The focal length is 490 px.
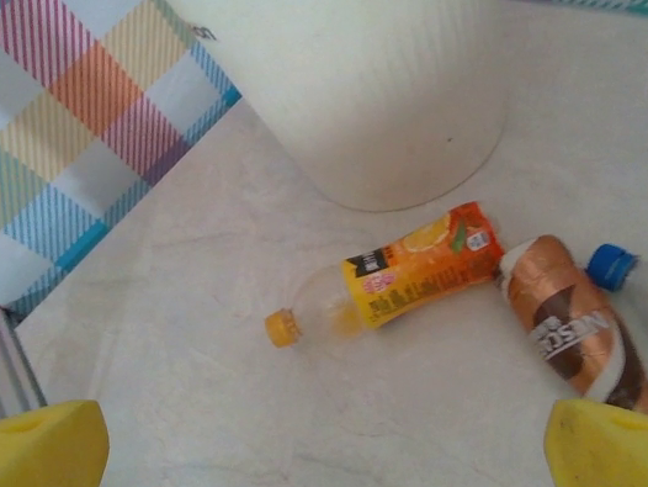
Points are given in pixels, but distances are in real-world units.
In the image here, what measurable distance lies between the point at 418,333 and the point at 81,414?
0.344 meters

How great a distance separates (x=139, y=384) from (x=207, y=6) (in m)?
0.366

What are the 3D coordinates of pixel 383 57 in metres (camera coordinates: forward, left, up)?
(0.328, -0.040, 0.126)

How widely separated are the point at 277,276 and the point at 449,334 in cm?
18.4

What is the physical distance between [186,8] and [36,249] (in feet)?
1.603

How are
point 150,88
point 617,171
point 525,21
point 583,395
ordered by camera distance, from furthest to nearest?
1. point 150,88
2. point 525,21
3. point 617,171
4. point 583,395

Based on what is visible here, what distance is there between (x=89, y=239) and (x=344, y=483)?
1.748 ft

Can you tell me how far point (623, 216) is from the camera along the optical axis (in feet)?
1.268

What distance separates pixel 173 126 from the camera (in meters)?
0.714

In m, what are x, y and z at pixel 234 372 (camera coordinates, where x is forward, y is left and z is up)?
(0.454, 0.084, -0.122)

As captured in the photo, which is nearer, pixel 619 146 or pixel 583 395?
pixel 583 395

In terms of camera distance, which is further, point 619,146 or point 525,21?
point 525,21

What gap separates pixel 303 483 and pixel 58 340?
0.371 metres

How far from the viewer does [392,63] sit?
333mm

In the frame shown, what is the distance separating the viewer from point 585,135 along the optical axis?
439 mm

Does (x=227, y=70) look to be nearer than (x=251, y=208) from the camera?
Yes

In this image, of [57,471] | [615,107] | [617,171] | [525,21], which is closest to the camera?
[57,471]

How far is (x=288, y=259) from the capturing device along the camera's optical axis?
50.0cm

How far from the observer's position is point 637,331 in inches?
13.41

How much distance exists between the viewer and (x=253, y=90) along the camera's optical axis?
381 mm

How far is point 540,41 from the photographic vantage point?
52.3cm

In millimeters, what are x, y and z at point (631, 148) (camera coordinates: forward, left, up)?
(415, -264, 81)

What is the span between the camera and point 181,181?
2.111 ft
